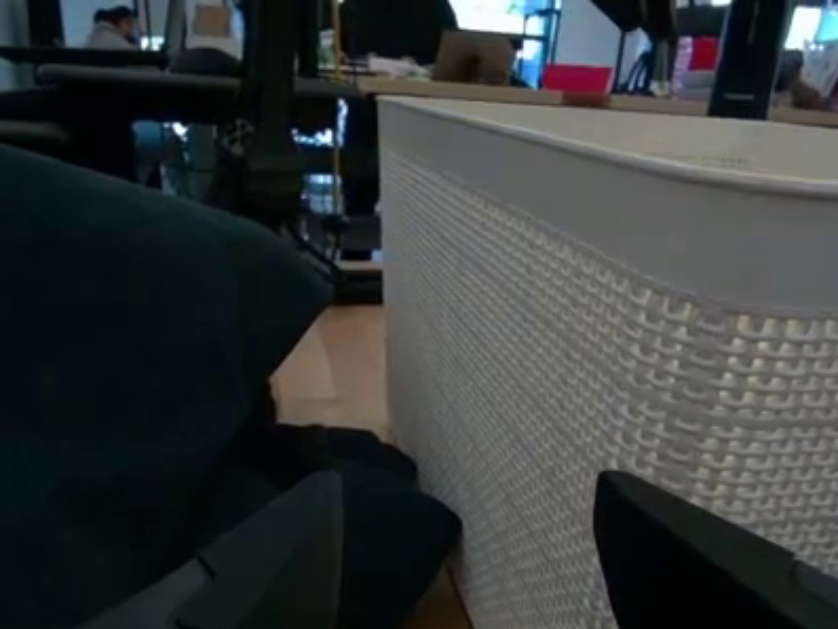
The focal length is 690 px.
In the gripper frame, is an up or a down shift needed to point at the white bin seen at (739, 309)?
It's up in the gripper's frame.
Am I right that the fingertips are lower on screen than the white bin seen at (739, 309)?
Yes.
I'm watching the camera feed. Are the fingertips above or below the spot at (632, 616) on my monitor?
The fingertips appear above the spot at (632, 616) in the picture.
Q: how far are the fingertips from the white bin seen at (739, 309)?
About 68mm from the white bin seen at (739, 309).
